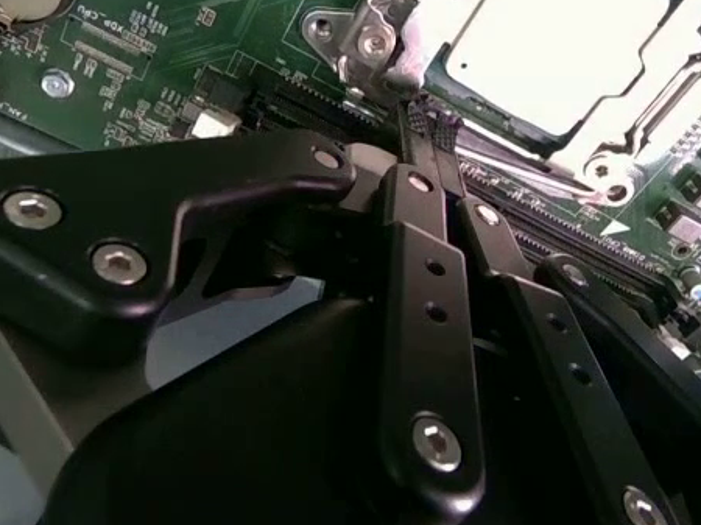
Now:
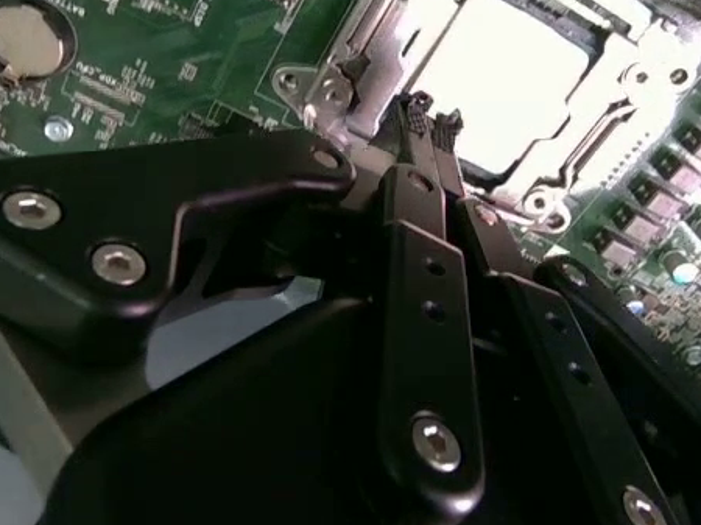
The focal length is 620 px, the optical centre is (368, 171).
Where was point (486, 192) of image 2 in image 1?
[542, 158]
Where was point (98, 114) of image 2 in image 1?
[103, 66]
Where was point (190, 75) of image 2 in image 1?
[209, 20]
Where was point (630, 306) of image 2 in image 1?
[695, 290]
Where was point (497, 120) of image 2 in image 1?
[560, 73]
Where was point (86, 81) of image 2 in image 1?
[89, 28]
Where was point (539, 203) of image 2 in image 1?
[602, 171]
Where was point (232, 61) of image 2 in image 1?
[257, 4]
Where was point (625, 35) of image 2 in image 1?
out of view
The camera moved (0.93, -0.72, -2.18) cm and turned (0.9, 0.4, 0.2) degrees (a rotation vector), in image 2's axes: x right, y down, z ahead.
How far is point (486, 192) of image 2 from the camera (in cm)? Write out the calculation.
Same point in image 1: (542, 158)
Lens distortion: small
With the camera's turn undone = (542, 158) rotated by (-0.9, -0.4, -0.2) degrees = (537, 167)
Parallax in x = 537 - 486 = 51 px
Pixels from centre = 537 - 368 = 169 px
Depth = (focal length * move right - pixels from centre * move ahead) / parallax = (620 * 0.93 - 169 * (-2.18)) / 51 = (576.6 - (-368.42)) / 51 = 945.02 / 51 = 18.5 cm
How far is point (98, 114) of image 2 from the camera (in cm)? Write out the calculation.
Same point in image 1: (103, 66)
Lens distortion: small
With the camera's turn undone = (103, 66) rotated by (-0.9, -0.4, -0.2) degrees = (98, 77)
Parallax in y = 77 - 114 = -37 px
Pixels from centre = 77 - 171 = -94 px
Depth = (focal length * move down - pixels from centre * move ahead) / parallax = (620 * (-0.72) - (-94) * (-2.18)) / (-37) = (-446.4 - 204.92) / (-37) = -651.32 / (-37) = 17.6 cm
